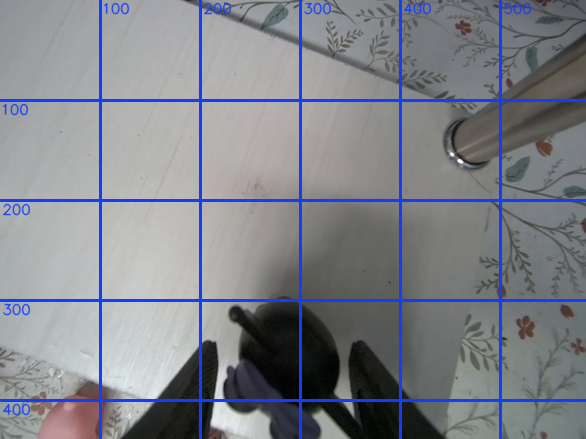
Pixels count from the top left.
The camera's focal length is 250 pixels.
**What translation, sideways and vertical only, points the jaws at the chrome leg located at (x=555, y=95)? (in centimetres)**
Right by 10.8 centimetres / up by 8.3 centimetres

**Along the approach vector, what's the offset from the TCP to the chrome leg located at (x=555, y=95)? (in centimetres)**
4.3 centimetres

